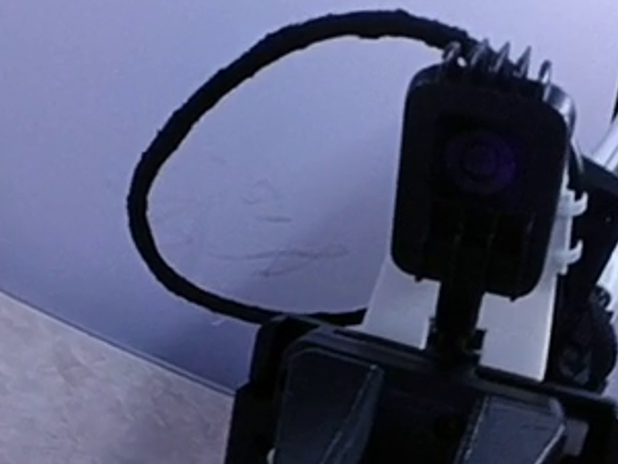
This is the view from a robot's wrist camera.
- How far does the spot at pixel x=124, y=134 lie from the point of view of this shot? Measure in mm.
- 690 millimeters
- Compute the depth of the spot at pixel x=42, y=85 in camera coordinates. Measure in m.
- 0.682 meters
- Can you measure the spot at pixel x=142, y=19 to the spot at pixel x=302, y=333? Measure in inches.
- 21.3 inches
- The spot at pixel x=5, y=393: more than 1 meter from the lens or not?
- No
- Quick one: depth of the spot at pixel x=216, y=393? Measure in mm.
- 648 millimeters
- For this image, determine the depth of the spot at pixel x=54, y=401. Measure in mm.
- 530 millimeters
